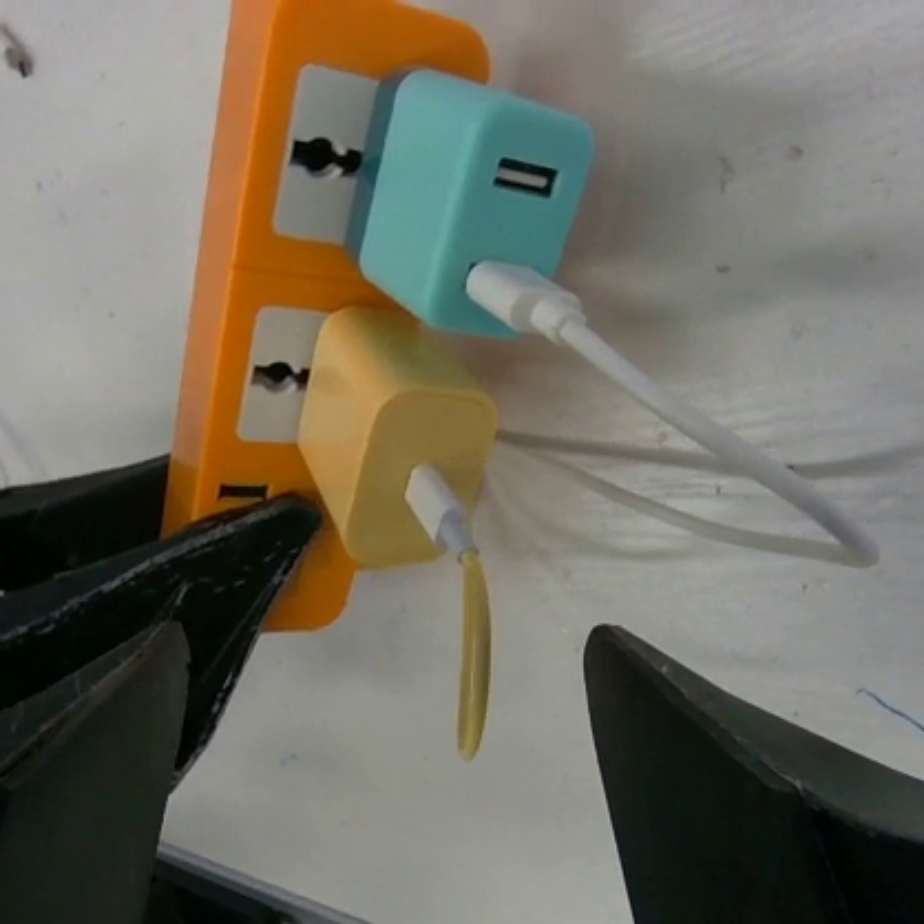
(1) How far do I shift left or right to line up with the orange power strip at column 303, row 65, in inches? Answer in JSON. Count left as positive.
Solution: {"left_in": 0.6}
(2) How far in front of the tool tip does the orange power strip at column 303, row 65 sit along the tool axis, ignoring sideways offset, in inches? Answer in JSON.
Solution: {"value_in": 3.8}
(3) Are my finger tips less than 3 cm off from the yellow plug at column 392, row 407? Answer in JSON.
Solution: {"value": false}
